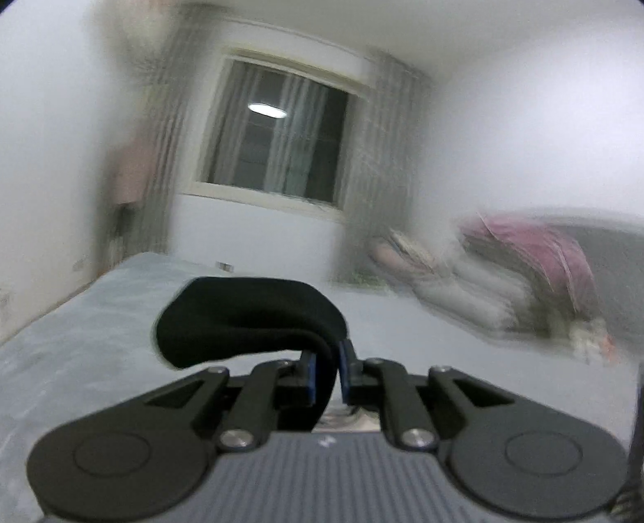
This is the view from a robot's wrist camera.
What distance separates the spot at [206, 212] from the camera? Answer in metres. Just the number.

2.272

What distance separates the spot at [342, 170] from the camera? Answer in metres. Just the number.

2.774

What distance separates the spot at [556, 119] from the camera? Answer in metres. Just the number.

1.421

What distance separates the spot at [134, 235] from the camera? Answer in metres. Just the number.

1.939

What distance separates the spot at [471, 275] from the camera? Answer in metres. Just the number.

1.315

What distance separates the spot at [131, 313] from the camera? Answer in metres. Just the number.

0.574

